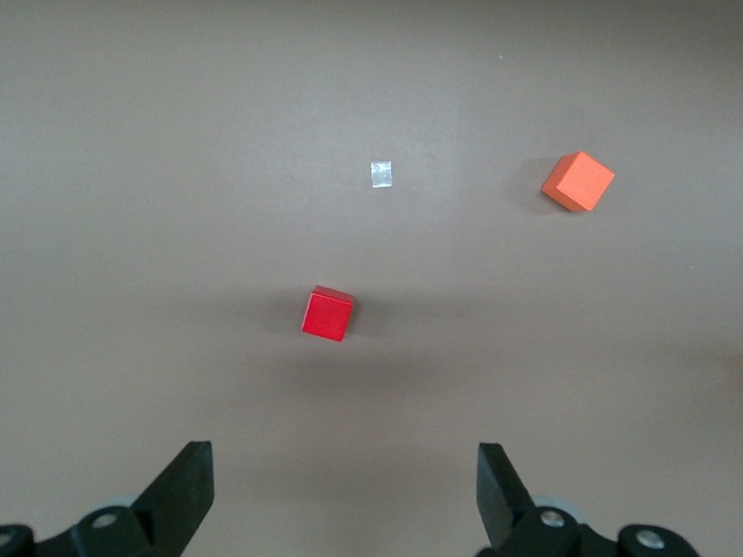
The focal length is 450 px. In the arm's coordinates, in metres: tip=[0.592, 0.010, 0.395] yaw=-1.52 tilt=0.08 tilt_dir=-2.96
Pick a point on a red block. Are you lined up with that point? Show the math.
Red block: pixel (329, 308)
Going straight down, the gripper lands at: (363, 277)
Error right in the picture ~ -0.039 m
Error up in the picture ~ -0.026 m
Picture right, in the arm's axes = (cos(yaw), sin(yaw)) = (cos(-1.52), sin(-1.52)) = (0.051, -0.999)
Picture up, in the arm's axes = (-sin(yaw), cos(yaw)) = (0.999, 0.051)
Move = error right * picture right + error up * picture up = -0.039 * (0.051, -0.999) + (-0.026) * (0.999, 0.051) = (-0.028, 0.038) m
Goal = tip + move = (0.592, 0.010) + (-0.028, 0.038) = (0.564, 0.048) m
Length of the move = sqrt((-0.028)**2 + 0.038**2) = 0.047 m
Lined up (within 0.02 m)? 0.047 >= 0.02, so no
